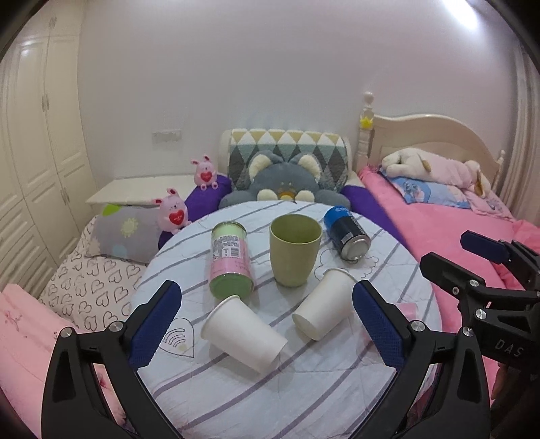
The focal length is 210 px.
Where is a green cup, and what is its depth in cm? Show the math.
Pixel: (295, 235)
Edges: (295, 214), (295, 286)
Span in pixels = 286 - 214 = 72 px
Physical span ≈ 11.7 cm
Depth = focal length · physical span / span in pixels = 210 · 11.7 / 72 = 34.1 cm
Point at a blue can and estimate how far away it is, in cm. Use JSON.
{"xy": [351, 241], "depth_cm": 35.4}
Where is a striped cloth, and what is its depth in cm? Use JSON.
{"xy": [325, 384], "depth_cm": 19.1}
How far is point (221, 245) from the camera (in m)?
0.321
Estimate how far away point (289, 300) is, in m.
0.309
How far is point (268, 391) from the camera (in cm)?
18.7
